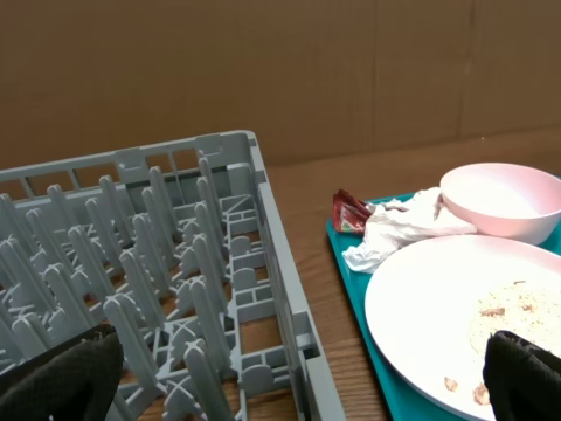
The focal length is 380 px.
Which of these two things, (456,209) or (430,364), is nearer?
(430,364)

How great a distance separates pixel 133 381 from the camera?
27.9cm

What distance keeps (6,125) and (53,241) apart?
28.8cm

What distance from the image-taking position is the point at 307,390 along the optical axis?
169mm

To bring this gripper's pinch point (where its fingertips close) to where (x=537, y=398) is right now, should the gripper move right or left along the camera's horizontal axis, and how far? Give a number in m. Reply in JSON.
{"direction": "right", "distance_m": 0.046}

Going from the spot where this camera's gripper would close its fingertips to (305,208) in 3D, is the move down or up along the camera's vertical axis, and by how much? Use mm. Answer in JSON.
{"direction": "up", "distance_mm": 36}

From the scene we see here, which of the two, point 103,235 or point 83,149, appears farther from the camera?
point 83,149

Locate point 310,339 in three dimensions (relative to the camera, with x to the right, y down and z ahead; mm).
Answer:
(15, 66, 192)

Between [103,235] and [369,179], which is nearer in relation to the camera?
[103,235]

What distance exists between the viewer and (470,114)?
0.59m

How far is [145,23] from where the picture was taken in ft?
1.66

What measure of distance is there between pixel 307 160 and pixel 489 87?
0.31 metres

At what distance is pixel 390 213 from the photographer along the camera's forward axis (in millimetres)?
374

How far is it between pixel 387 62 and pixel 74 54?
43.1 cm

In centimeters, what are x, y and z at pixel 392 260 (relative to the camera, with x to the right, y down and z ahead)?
(10.1, 4.5, 33.8)

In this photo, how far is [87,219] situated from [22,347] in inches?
9.34

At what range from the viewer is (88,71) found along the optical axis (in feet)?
1.75

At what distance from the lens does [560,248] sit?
1.131 feet

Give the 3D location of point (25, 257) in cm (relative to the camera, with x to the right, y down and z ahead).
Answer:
(-21.7, 4.0, 33.5)

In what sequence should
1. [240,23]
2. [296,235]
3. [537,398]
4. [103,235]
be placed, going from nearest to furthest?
[537,398]
[103,235]
[296,235]
[240,23]

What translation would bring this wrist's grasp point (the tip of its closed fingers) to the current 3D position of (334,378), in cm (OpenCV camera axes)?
(3.4, 8.8, 17.8)

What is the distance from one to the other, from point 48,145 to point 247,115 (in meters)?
0.30

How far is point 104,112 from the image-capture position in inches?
22.13

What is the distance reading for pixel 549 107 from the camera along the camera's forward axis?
0.60 metres

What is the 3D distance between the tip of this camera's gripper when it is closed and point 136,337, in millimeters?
192

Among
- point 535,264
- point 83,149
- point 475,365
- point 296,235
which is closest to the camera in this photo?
point 475,365

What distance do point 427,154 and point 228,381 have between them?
0.46m
